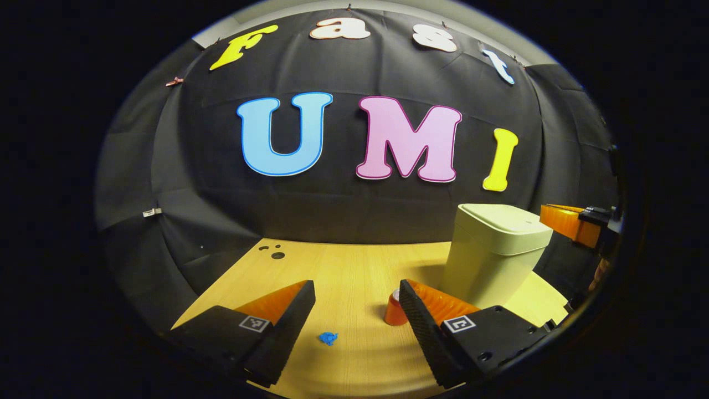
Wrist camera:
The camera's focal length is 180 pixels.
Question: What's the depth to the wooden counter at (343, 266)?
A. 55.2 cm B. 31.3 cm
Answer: A. 55.2 cm

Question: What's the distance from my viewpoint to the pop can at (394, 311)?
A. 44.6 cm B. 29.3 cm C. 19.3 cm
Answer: B. 29.3 cm

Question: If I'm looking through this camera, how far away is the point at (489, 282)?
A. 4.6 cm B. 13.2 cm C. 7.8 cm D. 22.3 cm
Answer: D. 22.3 cm

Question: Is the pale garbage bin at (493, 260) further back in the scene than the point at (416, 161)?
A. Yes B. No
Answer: B. No

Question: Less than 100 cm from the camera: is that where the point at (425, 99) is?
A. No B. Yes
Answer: B. Yes

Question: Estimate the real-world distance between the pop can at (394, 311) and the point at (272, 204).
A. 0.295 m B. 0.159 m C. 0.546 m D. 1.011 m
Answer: C. 0.546 m

